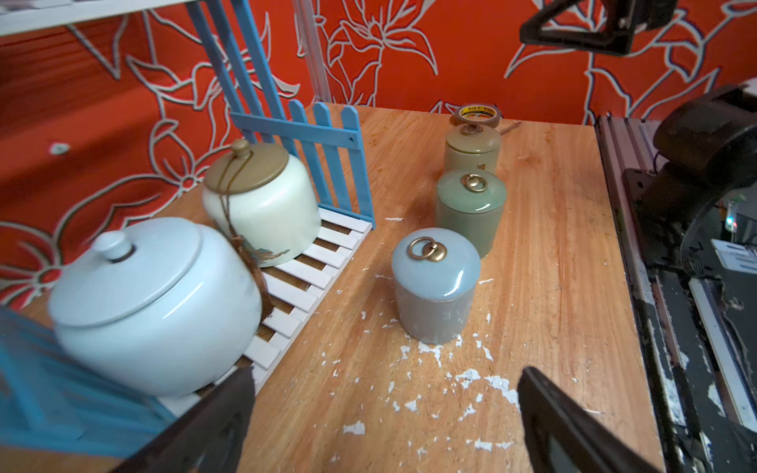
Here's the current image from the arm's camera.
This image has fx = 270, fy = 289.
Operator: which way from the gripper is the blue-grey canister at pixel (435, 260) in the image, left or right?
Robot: right
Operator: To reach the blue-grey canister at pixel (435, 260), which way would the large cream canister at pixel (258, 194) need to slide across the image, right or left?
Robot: right
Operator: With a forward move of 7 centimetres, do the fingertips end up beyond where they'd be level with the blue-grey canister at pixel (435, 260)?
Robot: nope
